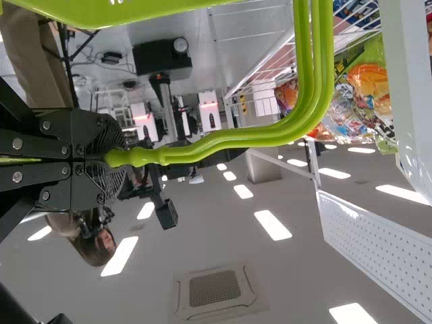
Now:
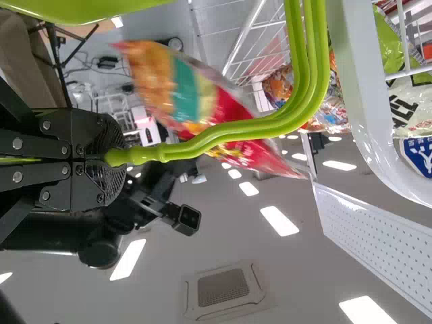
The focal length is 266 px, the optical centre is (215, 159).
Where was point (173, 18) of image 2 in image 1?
[181, 18]
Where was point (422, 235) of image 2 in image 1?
[425, 246]
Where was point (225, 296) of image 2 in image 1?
[217, 297]
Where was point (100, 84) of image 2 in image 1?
[102, 79]
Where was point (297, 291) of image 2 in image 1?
[288, 295]
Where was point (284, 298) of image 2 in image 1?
[275, 302]
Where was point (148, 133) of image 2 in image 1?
[145, 130]
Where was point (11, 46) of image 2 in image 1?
[21, 37]
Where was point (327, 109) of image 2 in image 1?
[340, 121]
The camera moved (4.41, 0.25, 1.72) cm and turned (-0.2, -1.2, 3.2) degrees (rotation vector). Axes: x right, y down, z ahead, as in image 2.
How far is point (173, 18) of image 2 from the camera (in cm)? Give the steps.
In image 1: (181, 18)
Lens distortion: small
With the camera's turn undone = (181, 18) rotated by (0.2, 1.2, -3.2) degrees = (179, 19)
Disparity in x = 179 − 173 = 6 px, too small to triangulate
Depth ≈ 234.3 cm
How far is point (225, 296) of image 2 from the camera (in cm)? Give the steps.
In image 1: (217, 297)
Lens distortion: small
With the camera's turn undone = (217, 297) rotated by (0.2, 1.2, -3.2) degrees = (230, 295)
Disparity in x = 230 − 225 = 5 px, too small to triangulate
Depth ≈ 248.1 cm
